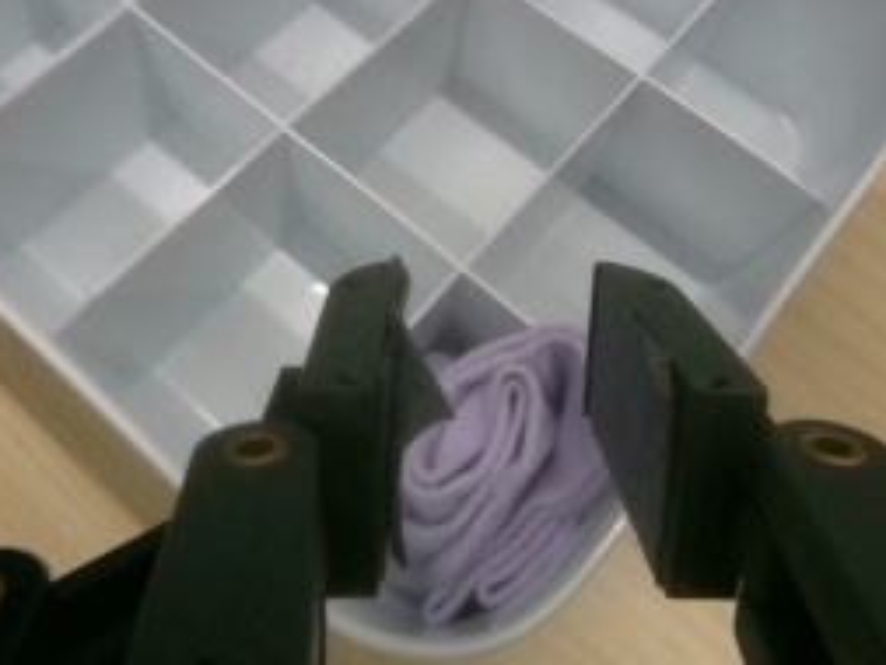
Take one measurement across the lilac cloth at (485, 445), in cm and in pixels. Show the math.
True span ≈ 5.0 cm
Endpoints: (469, 353), (512, 595)
Span in pixels = sqrt((512 - 469)^2 + (595 - 353)^2) = 246 px
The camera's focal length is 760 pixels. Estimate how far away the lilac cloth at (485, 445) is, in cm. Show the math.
Depth = focal length * true span / span in pixels = 760 * 5.0 / 246 = 15.4 cm
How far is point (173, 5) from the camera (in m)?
0.23
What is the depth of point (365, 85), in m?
0.23
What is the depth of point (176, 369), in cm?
22.9
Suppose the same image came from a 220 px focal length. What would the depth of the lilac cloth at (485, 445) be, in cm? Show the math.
Depth = focal length * true span / span in pixels = 220 * 5.0 / 246 = 4.5 cm
